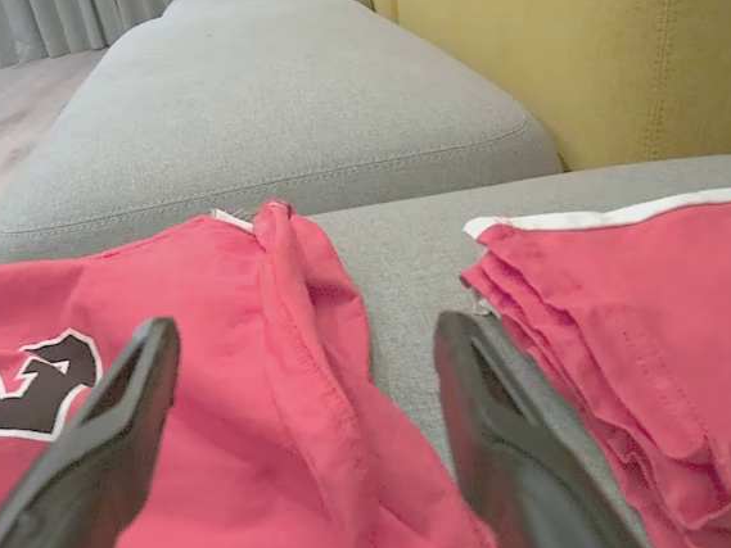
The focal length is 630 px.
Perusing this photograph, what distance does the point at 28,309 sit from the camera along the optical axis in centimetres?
26.5

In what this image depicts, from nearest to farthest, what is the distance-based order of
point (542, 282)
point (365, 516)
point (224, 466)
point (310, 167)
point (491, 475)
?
point (491, 475) < point (365, 516) < point (224, 466) < point (542, 282) < point (310, 167)

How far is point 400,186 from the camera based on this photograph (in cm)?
56.2

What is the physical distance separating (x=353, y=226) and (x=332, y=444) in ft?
0.704

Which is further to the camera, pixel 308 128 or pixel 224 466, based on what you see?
pixel 308 128

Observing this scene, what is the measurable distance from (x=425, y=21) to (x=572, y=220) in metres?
1.016

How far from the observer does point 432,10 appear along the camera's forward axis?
1.109 metres

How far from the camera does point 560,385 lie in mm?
204

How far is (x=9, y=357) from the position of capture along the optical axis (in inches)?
9.75

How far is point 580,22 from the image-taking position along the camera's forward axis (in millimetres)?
574

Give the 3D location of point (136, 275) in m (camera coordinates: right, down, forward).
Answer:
(-0.103, 0.001, 0.275)

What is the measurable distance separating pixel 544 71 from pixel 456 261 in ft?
1.385

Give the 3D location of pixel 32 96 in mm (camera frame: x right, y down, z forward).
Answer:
(-1396, -748, 2527)

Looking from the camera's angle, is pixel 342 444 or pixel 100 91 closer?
pixel 342 444

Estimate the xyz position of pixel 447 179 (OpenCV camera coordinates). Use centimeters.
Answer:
(7.1, -8.4, 57.0)

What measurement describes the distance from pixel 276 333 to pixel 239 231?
0.434 ft

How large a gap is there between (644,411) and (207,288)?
170 mm

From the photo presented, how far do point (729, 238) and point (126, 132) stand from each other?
1.798 feet

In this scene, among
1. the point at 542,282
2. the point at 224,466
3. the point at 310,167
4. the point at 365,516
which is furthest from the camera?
the point at 310,167

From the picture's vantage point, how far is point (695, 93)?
511mm

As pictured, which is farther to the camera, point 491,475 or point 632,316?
point 632,316

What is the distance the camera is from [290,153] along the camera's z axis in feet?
1.849

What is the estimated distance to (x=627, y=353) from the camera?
19.4 cm
